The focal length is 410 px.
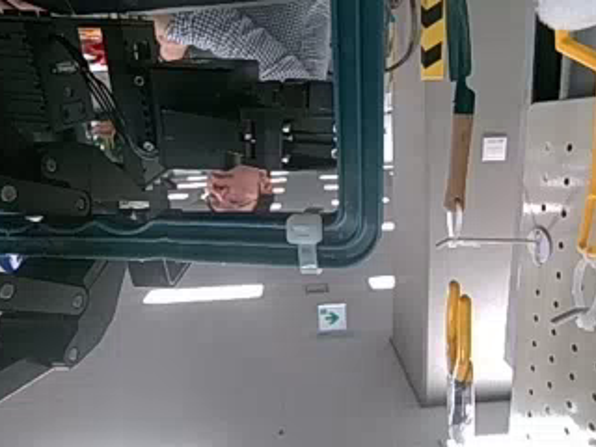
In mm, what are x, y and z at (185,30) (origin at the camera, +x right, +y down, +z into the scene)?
(-242, -415, 878)

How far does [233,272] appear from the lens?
3.960 metres

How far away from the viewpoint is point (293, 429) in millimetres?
2593

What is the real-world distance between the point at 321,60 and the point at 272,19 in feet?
0.558

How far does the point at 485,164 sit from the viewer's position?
7.638ft

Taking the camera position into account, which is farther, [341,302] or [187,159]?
[341,302]

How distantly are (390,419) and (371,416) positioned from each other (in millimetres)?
121

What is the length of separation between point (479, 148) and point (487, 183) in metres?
0.214

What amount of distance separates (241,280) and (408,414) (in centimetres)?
193.1

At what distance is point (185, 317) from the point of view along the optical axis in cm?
355.1

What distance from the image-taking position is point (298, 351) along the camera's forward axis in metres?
3.117

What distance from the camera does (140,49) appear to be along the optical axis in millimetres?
233

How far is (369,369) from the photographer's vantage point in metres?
2.911

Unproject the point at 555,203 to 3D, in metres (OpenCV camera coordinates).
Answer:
(0.235, -0.018, 0.359)

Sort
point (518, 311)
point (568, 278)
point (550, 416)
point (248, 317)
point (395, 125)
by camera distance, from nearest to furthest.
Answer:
point (568, 278)
point (550, 416)
point (518, 311)
point (395, 125)
point (248, 317)

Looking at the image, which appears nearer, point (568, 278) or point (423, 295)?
point (568, 278)

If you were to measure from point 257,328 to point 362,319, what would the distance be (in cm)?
86.5

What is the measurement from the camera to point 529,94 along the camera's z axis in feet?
1.314

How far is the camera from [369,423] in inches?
100.80

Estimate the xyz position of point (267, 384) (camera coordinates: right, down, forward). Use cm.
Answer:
(-22.0, 116.3, 289.9)

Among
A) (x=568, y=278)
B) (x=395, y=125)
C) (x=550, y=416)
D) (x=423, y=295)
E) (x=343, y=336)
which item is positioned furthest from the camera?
(x=343, y=336)

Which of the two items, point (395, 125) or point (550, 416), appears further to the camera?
point (395, 125)

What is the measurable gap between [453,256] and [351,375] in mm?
1201
